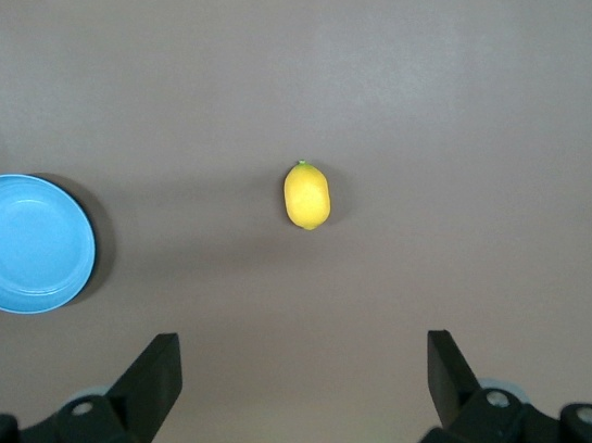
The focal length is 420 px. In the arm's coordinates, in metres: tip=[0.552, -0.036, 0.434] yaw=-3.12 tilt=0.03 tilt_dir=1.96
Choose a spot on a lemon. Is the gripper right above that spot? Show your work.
Lemon: at (306, 195)
Going straight down, the gripper lands at: (318, 190)
Offset right in the picture ≈ -0.015 m
Offset up in the picture ≈ -0.007 m
Picture right, in the arm's axes = (cos(yaw), sin(yaw)) = (cos(-3.12), sin(-3.12)) = (-1.000, -0.022)
Picture up, in the arm's axes = (-sin(yaw), cos(yaw)) = (0.022, -1.000)
Move = offset right × picture right + offset up × picture up = -0.015 × (-1.000, -0.022) + (-0.007) × (0.022, -1.000) = (0.015, 0.007) m
Goal = tip + move = (0.552, -0.036) + (0.015, 0.007) = (0.567, -0.029) m
Distance to move = √(0.015² + 0.007²) = 0.017 m
Lined up (within 0.02 m)? 0.017 < 0.02, so yes
